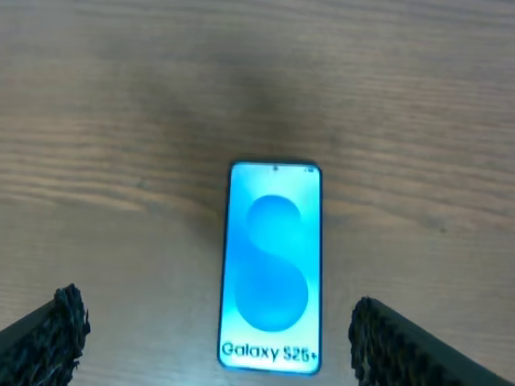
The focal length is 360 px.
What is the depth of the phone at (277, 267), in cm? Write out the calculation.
Actual size ≈ 7.4 cm
Edges: (223, 267), (320, 268)
Size in pixels = √((320 − 223)² + (268 − 267)²) = 97 px
Distance from the camera = focal length × actual size / size in pixels = 360 × 7.4 / 97 = 27.5 cm
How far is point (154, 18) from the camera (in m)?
0.35
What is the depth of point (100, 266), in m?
0.29
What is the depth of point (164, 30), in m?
0.35
